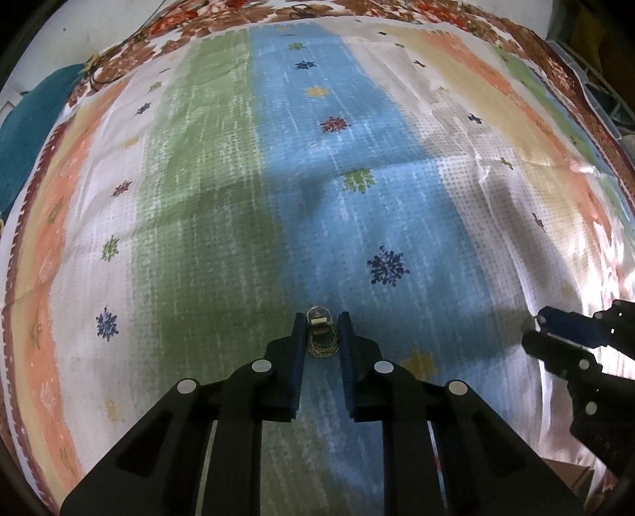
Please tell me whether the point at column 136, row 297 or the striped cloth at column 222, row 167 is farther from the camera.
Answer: the striped cloth at column 222, row 167
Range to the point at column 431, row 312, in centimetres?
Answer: 12.3 centimetres
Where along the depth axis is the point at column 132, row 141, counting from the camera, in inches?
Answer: 6.6 inches
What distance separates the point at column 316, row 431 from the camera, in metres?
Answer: 0.101 metres
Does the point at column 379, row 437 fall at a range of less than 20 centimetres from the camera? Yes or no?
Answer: yes
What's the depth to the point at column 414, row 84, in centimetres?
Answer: 18.9 centimetres
